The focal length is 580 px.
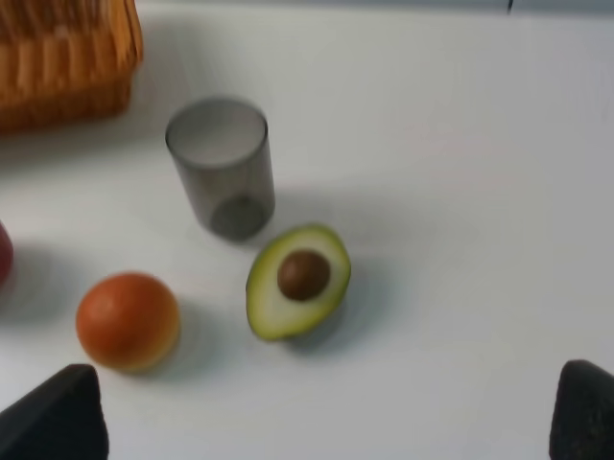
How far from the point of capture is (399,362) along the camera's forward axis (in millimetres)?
399

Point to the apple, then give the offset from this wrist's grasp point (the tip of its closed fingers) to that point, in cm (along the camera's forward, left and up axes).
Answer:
(5, 253), offset (29.9, 21.8, 1.4)

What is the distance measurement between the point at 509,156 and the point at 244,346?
28.3 cm

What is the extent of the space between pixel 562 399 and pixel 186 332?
0.33m

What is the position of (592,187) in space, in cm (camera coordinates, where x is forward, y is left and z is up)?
(49.1, -23.6, 3.7)

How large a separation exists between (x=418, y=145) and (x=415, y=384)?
0.22 metres

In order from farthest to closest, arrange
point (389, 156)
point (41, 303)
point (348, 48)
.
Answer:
point (348, 48) → point (389, 156) → point (41, 303)

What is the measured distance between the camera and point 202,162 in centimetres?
40.5

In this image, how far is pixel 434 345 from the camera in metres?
0.41

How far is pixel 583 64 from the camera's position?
0.58 m

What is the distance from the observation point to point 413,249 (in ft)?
1.49

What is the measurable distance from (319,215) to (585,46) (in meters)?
0.35

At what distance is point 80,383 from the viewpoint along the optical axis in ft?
0.36

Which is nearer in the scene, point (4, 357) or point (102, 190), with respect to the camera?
point (4, 357)

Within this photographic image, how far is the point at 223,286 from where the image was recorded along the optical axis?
433 millimetres

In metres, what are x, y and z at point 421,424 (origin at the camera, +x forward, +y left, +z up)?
(0.376, -0.072, -0.123)

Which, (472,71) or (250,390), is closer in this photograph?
(250,390)

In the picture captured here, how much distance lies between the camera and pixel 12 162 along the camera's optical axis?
504 mm
